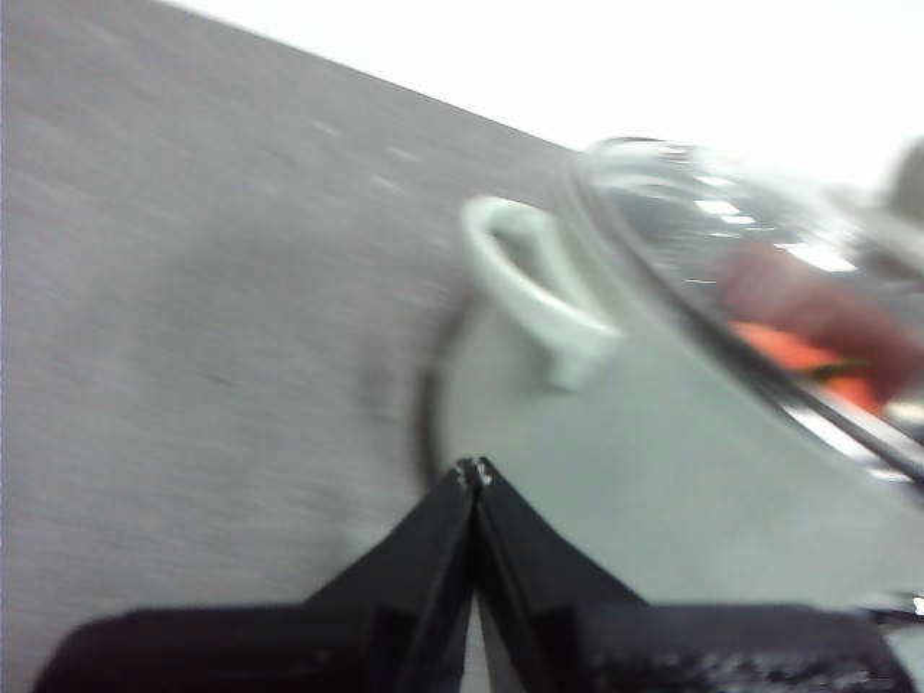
To aim the arm at the side handle @ (x=527, y=282), jog it 1.6 centimeters to the right and 2.4 centimeters up.
Your fingertips get to the lid @ (x=722, y=233) if you move the hand 13.2 centimeters to the right, 0.7 centimeters up and 23.1 centimeters forward.
The lateral offset of the steamer @ (x=693, y=478) from the gripper fingertips is 6.1 centimeters to the right.
